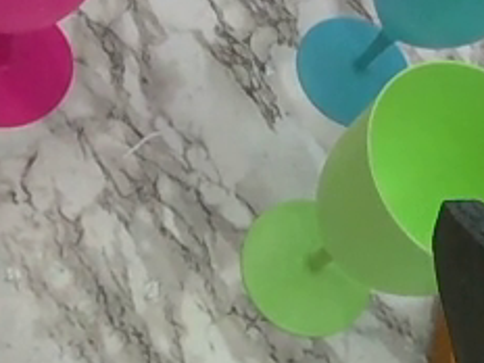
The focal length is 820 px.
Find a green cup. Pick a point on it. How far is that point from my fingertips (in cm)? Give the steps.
Where the fingertips would meet: at (210, 215), depth: about 14.9 cm
Green cup: at (449, 132), depth: about 34.6 cm
Ahead = object depth - fingertip depth = 34.6 - 14.9 = 19.7 cm
Right of the fingertips: about 9.1 cm
Down from the fingertips: about -1.1 cm
Distance = sqrt(ahead^2 + right^2 + down^2) = sqrt(19.7^2 + 9.1^2 + (-1.1)^2) = 21.7 cm
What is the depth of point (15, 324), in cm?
38.7
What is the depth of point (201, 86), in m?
0.468
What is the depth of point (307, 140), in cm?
47.5
